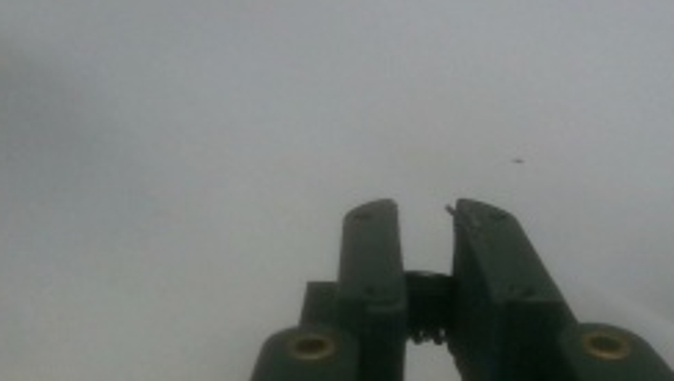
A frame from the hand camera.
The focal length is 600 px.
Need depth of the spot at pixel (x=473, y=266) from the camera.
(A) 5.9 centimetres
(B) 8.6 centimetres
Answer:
(B)
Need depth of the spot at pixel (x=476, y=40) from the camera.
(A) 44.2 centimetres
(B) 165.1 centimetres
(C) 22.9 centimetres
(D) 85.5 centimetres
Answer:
(C)
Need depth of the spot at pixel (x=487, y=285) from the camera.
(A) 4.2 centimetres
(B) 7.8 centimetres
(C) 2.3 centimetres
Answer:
(B)
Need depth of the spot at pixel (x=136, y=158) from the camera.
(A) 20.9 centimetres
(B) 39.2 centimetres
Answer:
(A)
